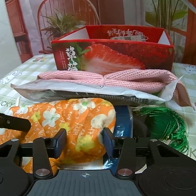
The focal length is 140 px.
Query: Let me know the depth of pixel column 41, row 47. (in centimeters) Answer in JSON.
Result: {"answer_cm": 84.3}
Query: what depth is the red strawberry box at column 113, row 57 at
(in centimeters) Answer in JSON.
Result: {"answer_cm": 31.6}
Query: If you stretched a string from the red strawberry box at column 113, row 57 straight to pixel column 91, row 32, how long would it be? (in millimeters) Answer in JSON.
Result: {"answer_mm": 274}
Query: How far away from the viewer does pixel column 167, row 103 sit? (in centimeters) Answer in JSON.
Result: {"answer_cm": 31.1}
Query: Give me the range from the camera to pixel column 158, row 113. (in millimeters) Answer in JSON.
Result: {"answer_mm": 221}
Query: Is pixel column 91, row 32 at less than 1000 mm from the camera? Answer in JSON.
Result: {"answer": true}
